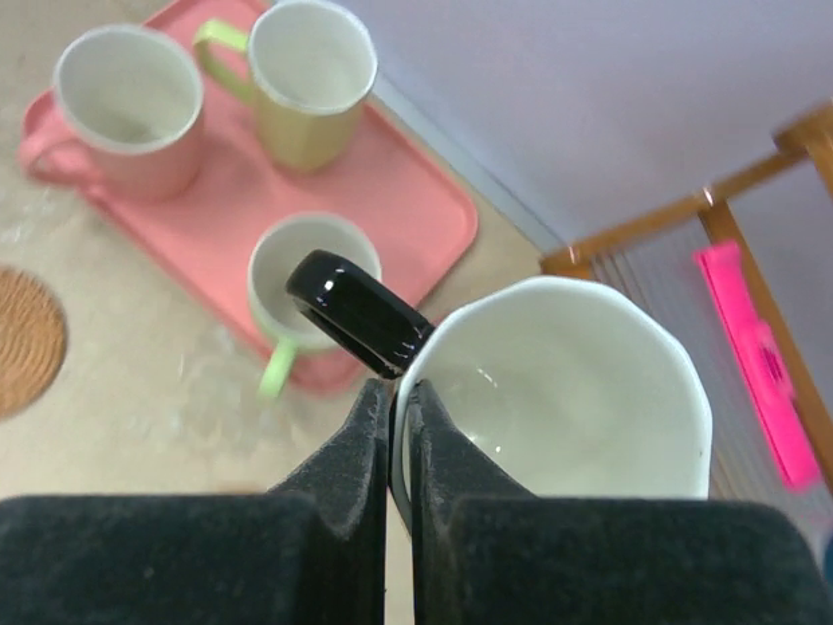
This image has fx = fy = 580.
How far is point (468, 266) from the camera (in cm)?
50.0
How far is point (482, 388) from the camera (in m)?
0.164
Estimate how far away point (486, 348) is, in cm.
15.3
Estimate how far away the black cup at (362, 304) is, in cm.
14.7
